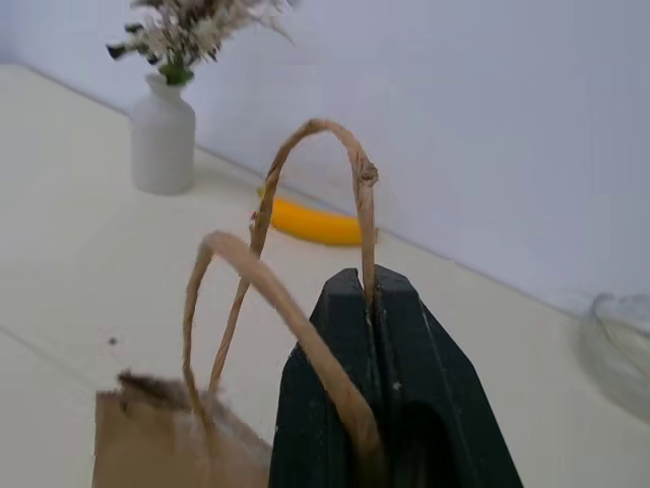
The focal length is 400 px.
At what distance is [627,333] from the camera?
454 mm

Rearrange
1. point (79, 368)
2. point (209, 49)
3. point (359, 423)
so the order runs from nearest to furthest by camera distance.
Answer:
point (359, 423), point (79, 368), point (209, 49)

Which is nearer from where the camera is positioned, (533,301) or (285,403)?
(285,403)

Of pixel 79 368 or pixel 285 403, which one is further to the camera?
pixel 79 368

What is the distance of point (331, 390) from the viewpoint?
5.9 cm

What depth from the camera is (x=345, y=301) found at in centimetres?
7.4

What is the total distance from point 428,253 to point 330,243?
0.505 ft

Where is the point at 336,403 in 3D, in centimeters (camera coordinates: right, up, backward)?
(0.2, -2.3, -5.8)

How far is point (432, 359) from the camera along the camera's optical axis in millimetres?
63

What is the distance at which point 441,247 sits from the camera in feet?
1.96

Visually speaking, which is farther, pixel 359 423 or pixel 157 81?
pixel 157 81

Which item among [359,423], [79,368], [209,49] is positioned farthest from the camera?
[209,49]

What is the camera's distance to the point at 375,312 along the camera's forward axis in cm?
7.5

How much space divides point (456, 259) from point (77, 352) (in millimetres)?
487

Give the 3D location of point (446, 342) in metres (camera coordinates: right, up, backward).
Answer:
(0.021, -0.017, -0.067)

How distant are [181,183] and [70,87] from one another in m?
0.39

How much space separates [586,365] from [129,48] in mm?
599

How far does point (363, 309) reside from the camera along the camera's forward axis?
72mm

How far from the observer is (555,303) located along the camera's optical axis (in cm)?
55.0

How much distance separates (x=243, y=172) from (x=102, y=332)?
0.35 metres

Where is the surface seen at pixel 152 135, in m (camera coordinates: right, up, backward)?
(-0.207, 0.133, -0.488)

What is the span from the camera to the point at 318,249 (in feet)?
1.69
